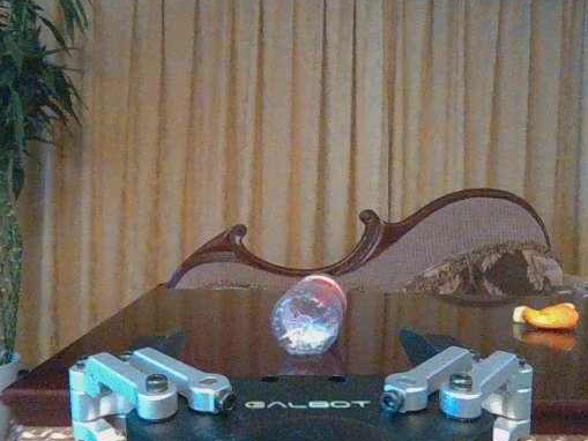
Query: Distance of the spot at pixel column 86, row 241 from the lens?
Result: In this image, the depth of the spot at pixel column 86, row 241 is roughly 2.38 m.
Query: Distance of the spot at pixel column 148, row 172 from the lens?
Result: In this image, the depth of the spot at pixel column 148, row 172 is roughly 2.45 m.
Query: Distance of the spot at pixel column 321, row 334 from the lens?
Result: In this image, the depth of the spot at pixel column 321, row 334 is roughly 0.41 m.
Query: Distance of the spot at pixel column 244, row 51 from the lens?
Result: In this image, the depth of the spot at pixel column 244, row 51 is roughly 2.48 m.
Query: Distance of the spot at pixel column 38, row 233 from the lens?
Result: In this image, the depth of the spot at pixel column 38, row 233 is roughly 2.37 m.
